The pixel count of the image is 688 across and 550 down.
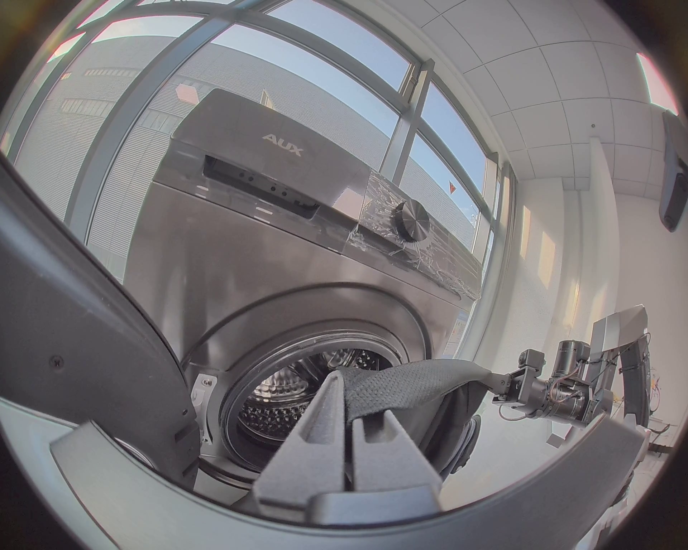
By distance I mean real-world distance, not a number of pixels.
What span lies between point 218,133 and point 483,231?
246.7 centimetres

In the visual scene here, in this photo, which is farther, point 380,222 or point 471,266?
point 471,266

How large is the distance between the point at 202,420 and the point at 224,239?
0.232 m

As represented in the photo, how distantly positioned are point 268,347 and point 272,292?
0.067 meters

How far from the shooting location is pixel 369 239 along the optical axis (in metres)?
0.220

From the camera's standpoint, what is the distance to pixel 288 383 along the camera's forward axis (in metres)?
0.535

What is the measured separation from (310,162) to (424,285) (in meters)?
0.240

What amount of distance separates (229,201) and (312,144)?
10.4 cm

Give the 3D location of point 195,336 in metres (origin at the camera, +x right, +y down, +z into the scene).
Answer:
(-0.153, 0.064, 0.154)

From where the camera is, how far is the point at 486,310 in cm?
170.6

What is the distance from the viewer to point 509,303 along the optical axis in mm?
1696

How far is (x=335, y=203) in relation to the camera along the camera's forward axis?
18.9cm

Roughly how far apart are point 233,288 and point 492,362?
2.573 m

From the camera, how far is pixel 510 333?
1.612m

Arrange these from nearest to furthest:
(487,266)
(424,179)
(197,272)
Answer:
(197,272) < (424,179) < (487,266)

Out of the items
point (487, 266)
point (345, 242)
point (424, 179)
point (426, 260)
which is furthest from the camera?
point (487, 266)

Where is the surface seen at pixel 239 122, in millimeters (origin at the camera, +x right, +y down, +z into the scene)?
(-99, -145, 131)

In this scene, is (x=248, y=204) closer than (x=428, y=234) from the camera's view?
Yes

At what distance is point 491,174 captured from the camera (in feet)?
6.001

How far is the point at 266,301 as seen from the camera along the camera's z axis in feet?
0.609

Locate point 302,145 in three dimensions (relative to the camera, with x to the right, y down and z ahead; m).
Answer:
(-0.043, -0.133, 0.166)

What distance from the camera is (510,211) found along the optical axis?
176.6 cm

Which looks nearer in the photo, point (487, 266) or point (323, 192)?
point (323, 192)
